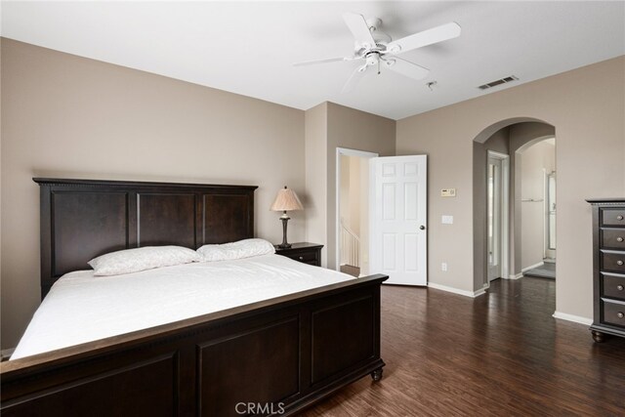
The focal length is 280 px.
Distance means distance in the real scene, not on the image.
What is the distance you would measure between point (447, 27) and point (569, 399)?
8.35 feet

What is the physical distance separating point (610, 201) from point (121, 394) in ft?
12.4

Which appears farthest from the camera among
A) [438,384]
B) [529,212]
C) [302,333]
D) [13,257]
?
[529,212]

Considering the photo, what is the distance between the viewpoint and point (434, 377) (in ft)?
6.88

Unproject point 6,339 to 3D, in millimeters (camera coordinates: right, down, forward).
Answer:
(-2652, 1134, 2443)

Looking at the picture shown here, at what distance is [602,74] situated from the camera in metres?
2.91

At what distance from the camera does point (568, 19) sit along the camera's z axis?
222cm

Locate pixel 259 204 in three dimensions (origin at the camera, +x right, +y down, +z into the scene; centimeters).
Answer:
(-73, -5, 389)

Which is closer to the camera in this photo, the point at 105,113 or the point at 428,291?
the point at 105,113

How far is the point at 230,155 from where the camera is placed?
144 inches

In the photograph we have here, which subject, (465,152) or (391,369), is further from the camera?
(465,152)

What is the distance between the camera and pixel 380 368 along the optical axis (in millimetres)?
2080

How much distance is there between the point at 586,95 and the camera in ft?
9.86

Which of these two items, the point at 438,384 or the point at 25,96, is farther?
the point at 25,96

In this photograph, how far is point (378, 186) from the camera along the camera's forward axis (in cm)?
464

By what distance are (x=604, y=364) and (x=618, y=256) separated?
3.07 feet

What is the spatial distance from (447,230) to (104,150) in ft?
14.6

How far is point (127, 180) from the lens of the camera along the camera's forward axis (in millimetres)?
2947

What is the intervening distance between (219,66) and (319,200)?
2096 mm

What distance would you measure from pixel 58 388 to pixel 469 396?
7.32ft

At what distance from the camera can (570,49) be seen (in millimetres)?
2662

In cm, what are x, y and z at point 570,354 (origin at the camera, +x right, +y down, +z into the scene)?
(220, 124, 241)

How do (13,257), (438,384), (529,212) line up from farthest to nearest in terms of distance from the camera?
(529,212)
(13,257)
(438,384)
